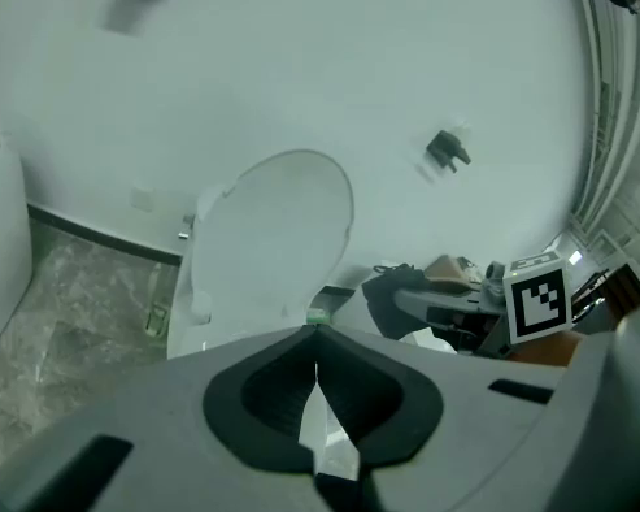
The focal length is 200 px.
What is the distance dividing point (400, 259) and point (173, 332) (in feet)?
4.025

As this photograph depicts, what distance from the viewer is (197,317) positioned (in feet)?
1.303

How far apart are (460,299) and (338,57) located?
62.5 cm

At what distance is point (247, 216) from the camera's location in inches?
13.88

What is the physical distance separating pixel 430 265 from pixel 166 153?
66.50 inches

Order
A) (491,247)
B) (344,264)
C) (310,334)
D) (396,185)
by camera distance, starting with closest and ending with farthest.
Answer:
(310,334) < (396,185) < (344,264) < (491,247)

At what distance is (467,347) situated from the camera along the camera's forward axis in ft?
0.574

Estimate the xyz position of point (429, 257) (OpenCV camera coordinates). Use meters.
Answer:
(0.787, 0.028, 1.334)

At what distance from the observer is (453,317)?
0.601 feet

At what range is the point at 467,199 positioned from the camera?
3.133 ft

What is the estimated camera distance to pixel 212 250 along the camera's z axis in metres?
0.363

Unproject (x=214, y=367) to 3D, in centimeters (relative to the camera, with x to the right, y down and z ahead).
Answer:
(-4.1, 4.5, 6.8)

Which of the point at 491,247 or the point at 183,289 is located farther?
the point at 491,247

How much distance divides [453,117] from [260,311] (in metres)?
0.968

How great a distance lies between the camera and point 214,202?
0.998 feet

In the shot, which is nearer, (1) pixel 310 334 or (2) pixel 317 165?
(1) pixel 310 334

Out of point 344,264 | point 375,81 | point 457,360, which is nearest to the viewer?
point 457,360

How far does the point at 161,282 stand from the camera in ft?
2.411

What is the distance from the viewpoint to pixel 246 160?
0.555 m

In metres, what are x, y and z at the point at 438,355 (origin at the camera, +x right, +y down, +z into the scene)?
(0.051, 0.044, 0.076)

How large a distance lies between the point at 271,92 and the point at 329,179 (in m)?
0.341

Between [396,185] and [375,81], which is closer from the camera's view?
[375,81]

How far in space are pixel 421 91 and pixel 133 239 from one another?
1277mm
